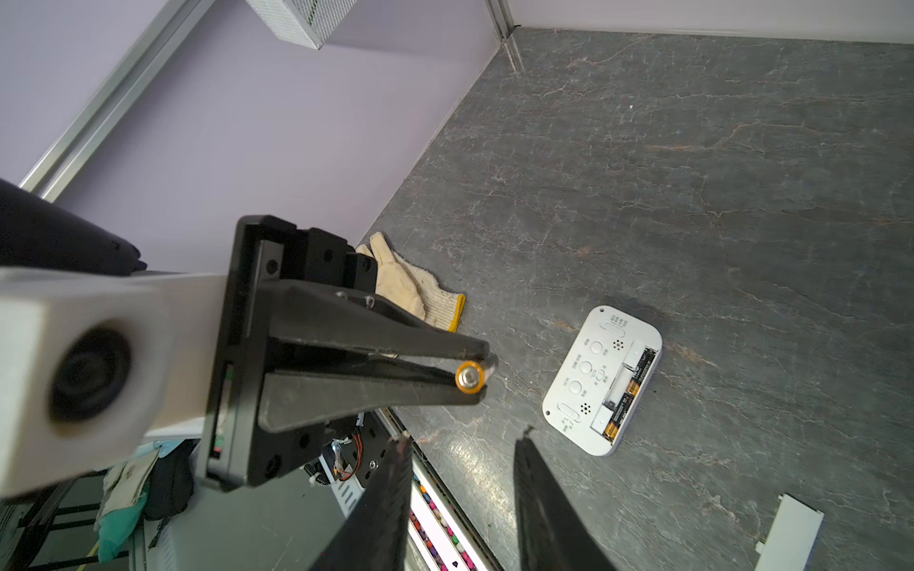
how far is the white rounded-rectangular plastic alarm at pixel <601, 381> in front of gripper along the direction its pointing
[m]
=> The white rounded-rectangular plastic alarm at pixel <601, 381>: 0.189 metres.
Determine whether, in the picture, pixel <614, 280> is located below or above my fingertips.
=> In the picture, pixel <614, 280> is above the fingertips.
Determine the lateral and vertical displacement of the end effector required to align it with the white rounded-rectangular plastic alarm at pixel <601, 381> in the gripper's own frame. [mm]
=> In the gripper's own frame, pointing the fingers straight at the white rounded-rectangular plastic alarm at pixel <601, 381> calls for a shift of 144 millimetres right and 148 millimetres down.
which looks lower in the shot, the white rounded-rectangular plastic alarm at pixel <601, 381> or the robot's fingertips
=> The robot's fingertips are lower in the shot.
